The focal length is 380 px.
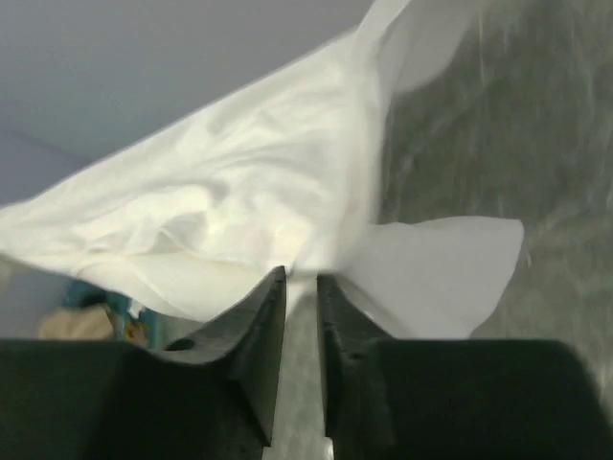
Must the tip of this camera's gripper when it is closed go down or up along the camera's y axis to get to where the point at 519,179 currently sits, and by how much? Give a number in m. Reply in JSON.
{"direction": "up", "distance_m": 0.070}

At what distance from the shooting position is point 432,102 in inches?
18.86

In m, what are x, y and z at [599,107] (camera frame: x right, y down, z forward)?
(0.285, -0.120, 0.372)

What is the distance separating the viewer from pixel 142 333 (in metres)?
0.679

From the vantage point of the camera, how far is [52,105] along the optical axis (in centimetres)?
73.6

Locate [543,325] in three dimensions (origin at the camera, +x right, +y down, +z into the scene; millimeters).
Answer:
(220, 93, 358)

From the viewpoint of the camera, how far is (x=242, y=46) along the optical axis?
633mm

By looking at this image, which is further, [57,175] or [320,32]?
[57,175]

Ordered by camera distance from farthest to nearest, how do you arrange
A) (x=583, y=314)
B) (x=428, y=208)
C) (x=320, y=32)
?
(x=320, y=32) → (x=428, y=208) → (x=583, y=314)

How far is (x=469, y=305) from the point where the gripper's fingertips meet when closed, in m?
0.296

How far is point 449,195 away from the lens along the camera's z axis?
1.442 ft

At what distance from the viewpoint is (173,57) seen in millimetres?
643

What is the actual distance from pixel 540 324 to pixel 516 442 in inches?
15.56

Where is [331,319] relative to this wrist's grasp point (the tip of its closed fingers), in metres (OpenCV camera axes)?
(0.010, 0.004, -0.058)

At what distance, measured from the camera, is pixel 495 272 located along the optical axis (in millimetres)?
390

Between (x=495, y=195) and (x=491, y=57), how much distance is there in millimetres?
175

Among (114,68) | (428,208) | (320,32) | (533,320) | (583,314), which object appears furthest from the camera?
(114,68)

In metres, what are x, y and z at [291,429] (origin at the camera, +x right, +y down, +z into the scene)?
(-0.030, 0.264, 0.490)

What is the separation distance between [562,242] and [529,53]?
22.1 centimetres

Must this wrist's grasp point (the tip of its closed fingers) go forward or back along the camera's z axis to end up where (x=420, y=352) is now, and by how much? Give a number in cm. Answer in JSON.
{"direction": "back", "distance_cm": 11.6}

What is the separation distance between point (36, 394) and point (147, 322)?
0.736 meters

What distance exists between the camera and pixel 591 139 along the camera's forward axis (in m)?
0.370

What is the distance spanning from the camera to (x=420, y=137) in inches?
18.78

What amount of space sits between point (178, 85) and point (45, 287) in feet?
1.691

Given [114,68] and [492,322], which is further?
[114,68]

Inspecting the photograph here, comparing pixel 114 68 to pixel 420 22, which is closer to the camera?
pixel 420 22

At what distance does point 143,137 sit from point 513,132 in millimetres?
762
